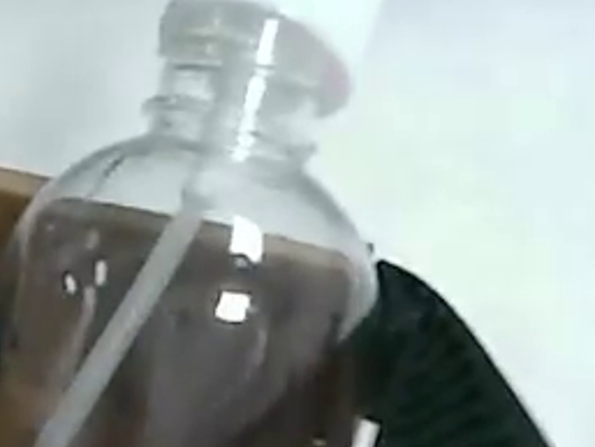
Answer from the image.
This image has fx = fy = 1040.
Prompt: Estimate the camera's range to the point at (575, 297). Measure in mm. Number only.
Response: 219

Prompt: how far apart the point at (575, 297) and the point at (38, 31)
Measure in mm. Number only.
Response: 150

Prompt: How much extra depth does the point at (79, 5) have over the point at (505, 295) (mm)? Number only.
Response: 62

Prompt: Check: the point at (28, 24) nearer than 110mm to camera? Yes or no?
Response: no

